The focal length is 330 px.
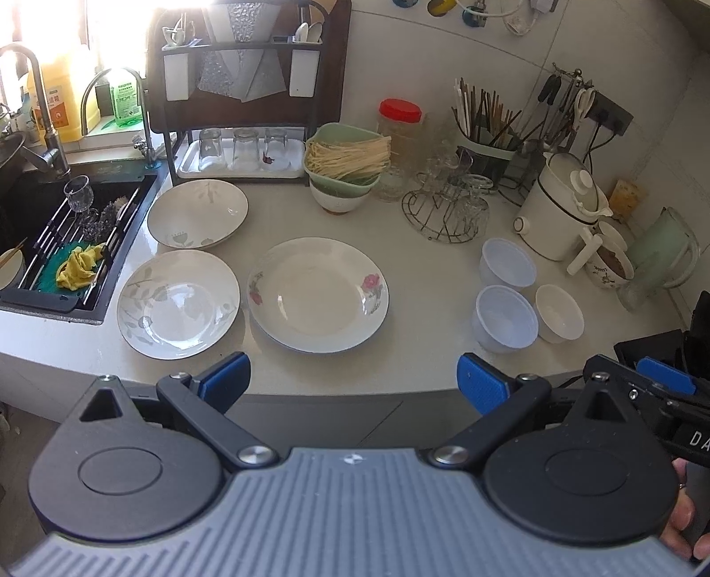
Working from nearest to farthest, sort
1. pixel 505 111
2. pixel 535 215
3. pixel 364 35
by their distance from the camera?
pixel 364 35 < pixel 535 215 < pixel 505 111

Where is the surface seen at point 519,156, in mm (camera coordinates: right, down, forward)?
(425, -316, 742)

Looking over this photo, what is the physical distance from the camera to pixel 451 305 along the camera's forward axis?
532mm

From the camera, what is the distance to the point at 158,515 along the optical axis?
3.7 centimetres

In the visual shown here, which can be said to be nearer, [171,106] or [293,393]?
[293,393]

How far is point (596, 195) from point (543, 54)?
1.201 feet

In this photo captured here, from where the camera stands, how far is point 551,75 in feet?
2.002

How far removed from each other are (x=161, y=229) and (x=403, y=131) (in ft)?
1.644

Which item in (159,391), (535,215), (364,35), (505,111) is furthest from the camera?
(505,111)

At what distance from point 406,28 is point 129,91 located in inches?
26.13

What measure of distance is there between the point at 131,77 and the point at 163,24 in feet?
0.961

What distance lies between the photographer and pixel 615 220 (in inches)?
36.21

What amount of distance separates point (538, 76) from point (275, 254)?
29.35 inches

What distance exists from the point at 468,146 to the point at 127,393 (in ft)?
2.428

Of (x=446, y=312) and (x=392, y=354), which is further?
(x=446, y=312)

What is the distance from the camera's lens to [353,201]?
0.565 m

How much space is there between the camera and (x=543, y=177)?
1.988 feet

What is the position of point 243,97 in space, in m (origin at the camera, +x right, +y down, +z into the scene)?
(-0.197, -0.321, 0.506)

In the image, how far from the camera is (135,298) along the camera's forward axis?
40.6cm

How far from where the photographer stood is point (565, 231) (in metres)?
0.596

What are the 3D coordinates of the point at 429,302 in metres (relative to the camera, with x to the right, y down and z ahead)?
(0.120, 0.038, 0.526)

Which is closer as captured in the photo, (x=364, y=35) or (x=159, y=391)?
(x=159, y=391)

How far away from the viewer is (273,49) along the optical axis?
432 millimetres
